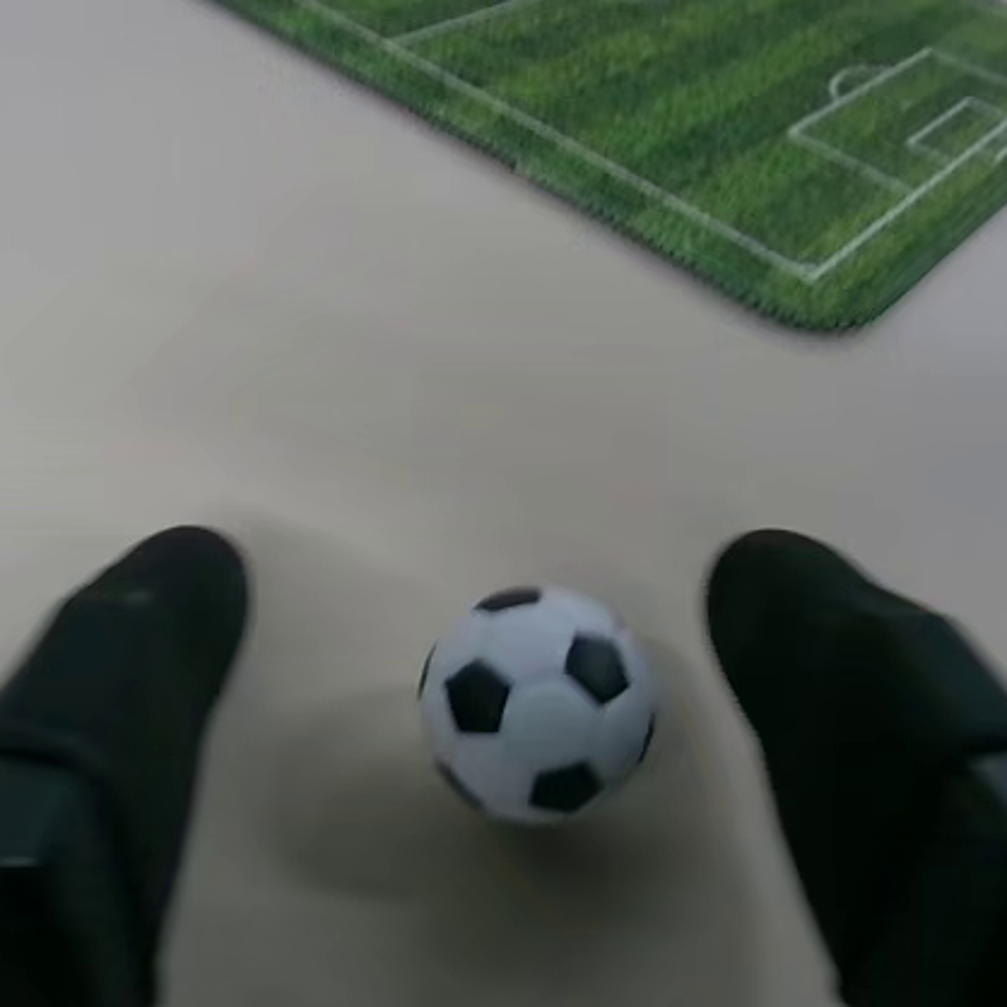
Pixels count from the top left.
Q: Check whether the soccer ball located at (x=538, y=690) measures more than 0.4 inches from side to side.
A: Yes
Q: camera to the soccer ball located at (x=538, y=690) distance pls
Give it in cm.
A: 8.6 centimetres
